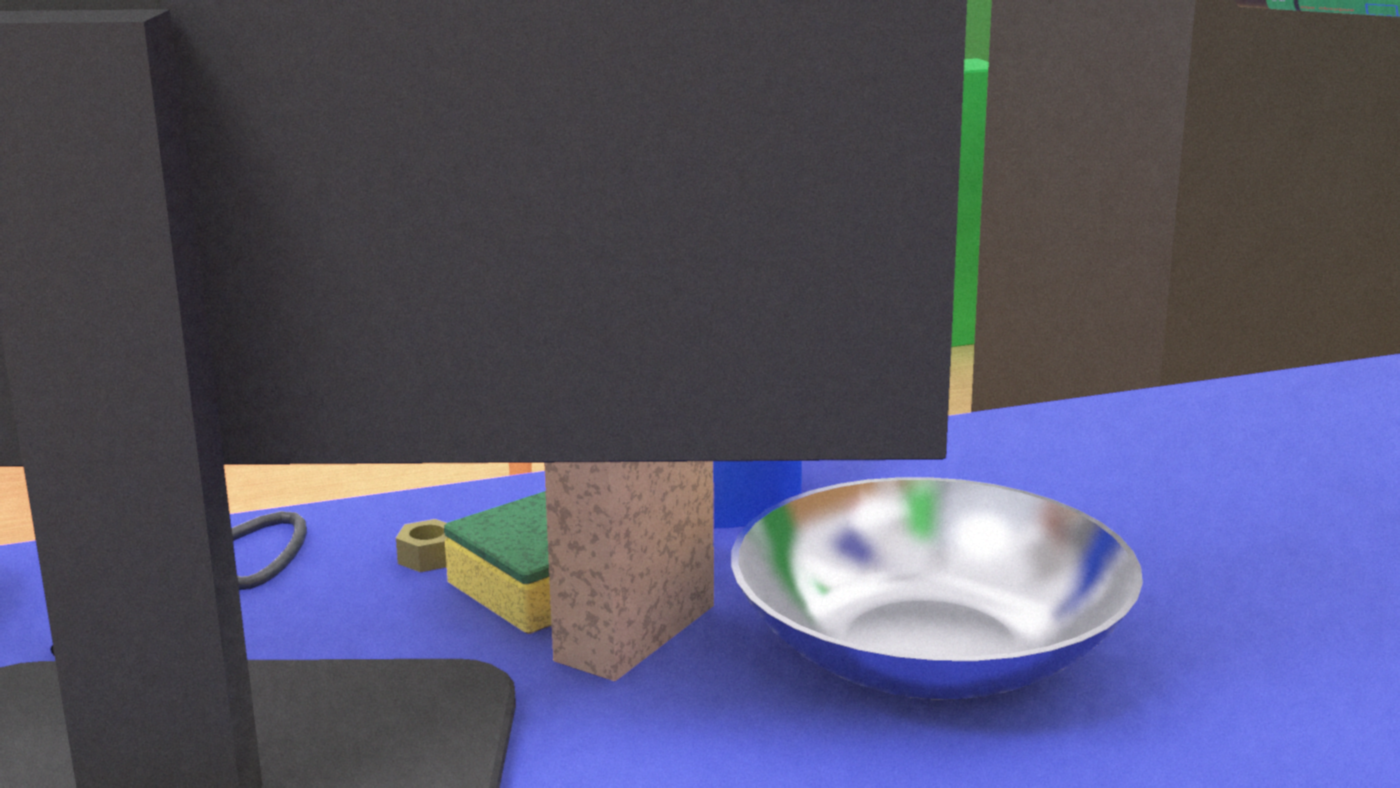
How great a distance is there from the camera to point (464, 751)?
61.6cm

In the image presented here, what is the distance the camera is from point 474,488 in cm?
86.1

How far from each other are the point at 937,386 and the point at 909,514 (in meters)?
0.223

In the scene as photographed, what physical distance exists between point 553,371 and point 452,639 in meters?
0.212

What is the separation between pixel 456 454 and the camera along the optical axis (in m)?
0.553

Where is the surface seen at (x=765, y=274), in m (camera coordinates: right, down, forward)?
(0.021, -0.038, 0.531)

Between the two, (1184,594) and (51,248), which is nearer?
(51,248)

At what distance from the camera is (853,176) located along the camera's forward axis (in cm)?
52.0

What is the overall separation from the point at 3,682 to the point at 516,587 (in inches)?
8.07

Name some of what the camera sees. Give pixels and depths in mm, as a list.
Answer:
- box [626, 558]: 669 mm

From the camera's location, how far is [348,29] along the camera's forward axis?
0.505m

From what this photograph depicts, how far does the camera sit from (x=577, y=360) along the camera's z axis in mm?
542

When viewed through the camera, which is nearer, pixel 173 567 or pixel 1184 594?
pixel 173 567

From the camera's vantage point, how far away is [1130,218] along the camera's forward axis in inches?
89.19

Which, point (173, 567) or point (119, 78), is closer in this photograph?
point (119, 78)

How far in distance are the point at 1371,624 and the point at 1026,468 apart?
0.206 m

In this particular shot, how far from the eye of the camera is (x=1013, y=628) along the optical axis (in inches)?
27.94

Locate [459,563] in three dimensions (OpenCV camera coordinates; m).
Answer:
(-0.106, 0.075, 0.747)
